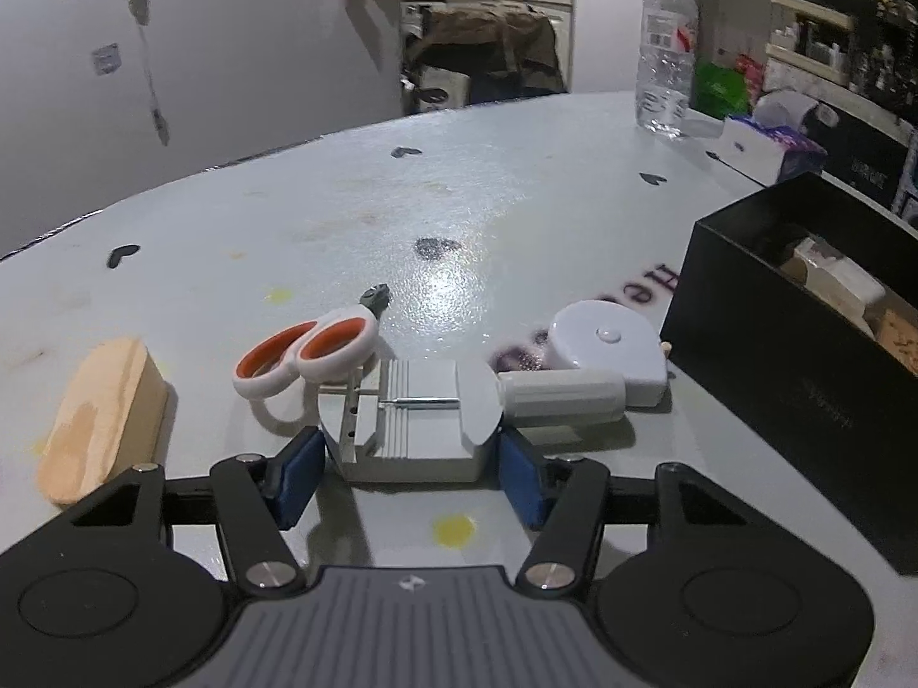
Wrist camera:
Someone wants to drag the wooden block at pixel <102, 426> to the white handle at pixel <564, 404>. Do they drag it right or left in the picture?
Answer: right
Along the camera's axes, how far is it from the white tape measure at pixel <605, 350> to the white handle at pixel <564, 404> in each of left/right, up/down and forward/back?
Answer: left: 0.029 metres, down: 0.016 metres and back: 0.034 metres
